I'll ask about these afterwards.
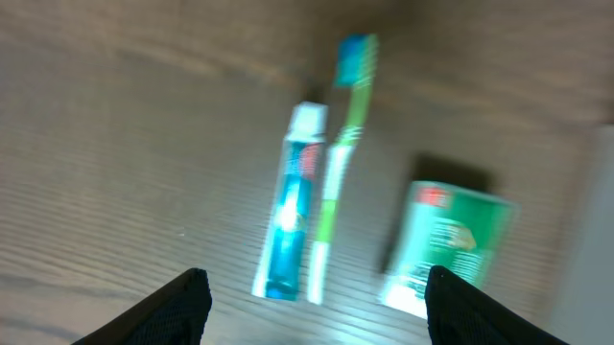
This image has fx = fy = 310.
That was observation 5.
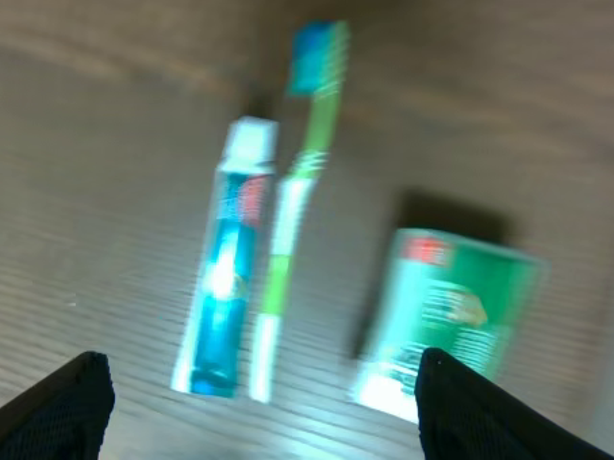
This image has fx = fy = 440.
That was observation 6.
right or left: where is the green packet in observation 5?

Right

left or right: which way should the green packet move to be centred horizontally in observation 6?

Left

